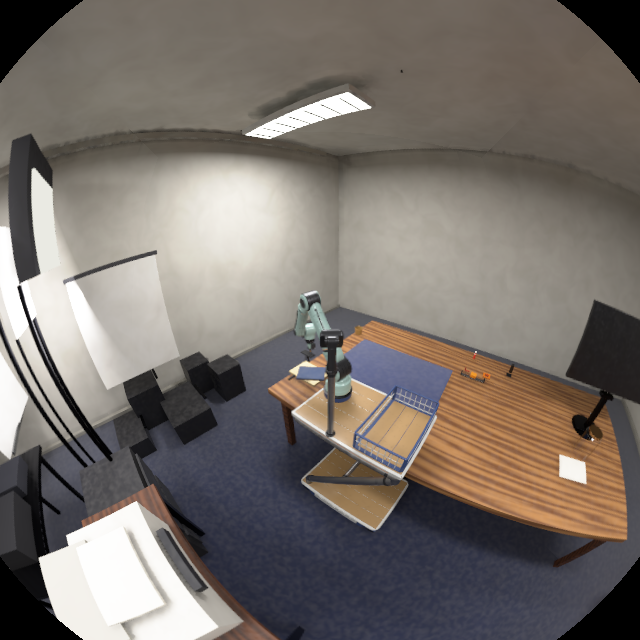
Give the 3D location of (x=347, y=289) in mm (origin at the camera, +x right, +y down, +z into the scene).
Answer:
(575, -638, 4968)

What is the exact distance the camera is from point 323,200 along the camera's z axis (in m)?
4.016

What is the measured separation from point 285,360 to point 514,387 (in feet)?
9.458

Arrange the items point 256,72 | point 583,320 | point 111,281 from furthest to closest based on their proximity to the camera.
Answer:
point 583,320, point 111,281, point 256,72

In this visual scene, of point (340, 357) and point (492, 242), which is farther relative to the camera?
point (492, 242)

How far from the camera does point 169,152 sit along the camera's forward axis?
187.9 centimetres

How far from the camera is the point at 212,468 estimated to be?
1763mm

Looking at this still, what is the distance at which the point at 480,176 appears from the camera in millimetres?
2534

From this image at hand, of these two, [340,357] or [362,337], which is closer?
[340,357]

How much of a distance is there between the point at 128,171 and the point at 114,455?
2.657 m

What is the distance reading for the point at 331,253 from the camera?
4.614 m

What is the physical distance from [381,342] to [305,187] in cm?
287.5

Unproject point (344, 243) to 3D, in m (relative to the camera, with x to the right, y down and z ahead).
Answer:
(0.490, -1.530, 4.617)

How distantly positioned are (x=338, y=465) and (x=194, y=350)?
7.701 feet

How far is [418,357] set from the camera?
2116 mm

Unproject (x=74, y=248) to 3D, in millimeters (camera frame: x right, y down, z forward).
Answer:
(-2484, -723, 1430)

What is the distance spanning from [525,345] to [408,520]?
10.680ft

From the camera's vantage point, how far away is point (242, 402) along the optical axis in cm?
260.9

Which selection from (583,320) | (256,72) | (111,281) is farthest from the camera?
(583,320)

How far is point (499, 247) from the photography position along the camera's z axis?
275.4 centimetres

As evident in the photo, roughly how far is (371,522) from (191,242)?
330.5cm

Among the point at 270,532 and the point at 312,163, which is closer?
the point at 270,532

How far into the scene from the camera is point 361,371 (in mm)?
1945
